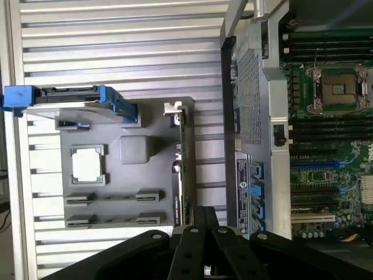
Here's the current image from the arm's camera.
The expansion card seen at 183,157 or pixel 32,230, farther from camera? That would be pixel 32,230.
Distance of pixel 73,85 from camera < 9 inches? no
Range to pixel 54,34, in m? Its depth is about 0.377 metres.
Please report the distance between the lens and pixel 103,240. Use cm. It's about 37.9 centimetres away.
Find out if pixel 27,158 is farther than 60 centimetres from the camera no
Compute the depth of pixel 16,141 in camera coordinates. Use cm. About 38.1 centimetres.
